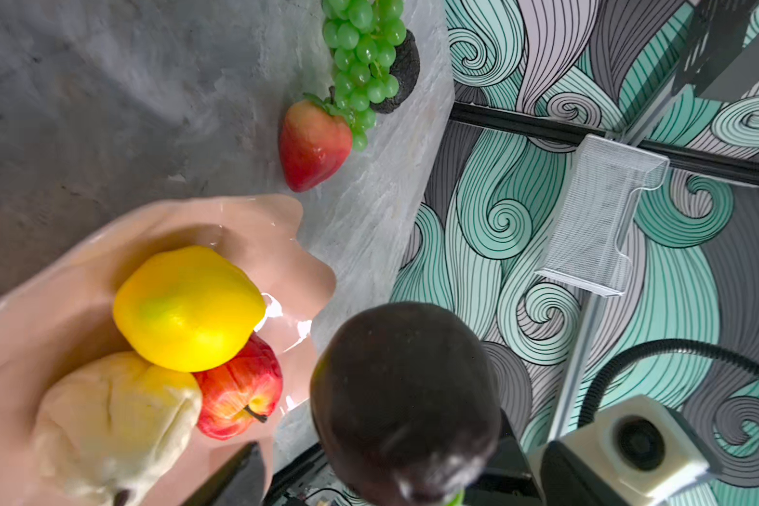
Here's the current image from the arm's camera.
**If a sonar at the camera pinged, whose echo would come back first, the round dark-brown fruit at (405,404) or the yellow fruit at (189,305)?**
the round dark-brown fruit

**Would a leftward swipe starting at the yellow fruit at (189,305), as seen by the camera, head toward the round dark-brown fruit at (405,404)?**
no

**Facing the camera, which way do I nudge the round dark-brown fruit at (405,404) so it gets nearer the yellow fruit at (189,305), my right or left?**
right

